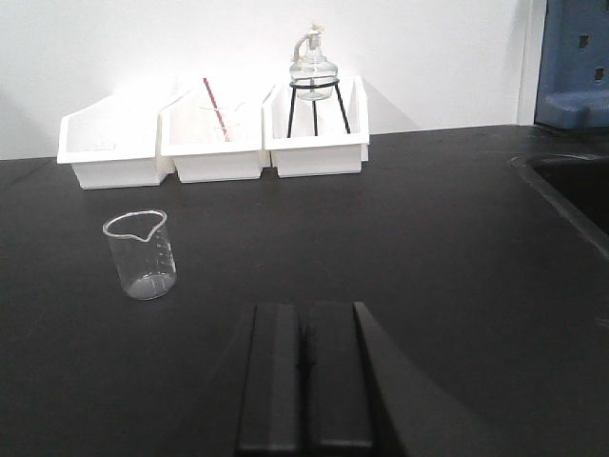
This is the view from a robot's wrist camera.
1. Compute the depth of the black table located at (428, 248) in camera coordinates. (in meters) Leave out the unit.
0.51
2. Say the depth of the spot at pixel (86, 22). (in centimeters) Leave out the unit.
86
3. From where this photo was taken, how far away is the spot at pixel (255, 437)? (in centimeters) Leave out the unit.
7
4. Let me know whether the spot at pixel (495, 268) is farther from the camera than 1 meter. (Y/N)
N
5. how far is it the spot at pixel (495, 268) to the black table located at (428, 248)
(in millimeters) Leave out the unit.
71
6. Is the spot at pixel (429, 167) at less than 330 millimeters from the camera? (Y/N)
N
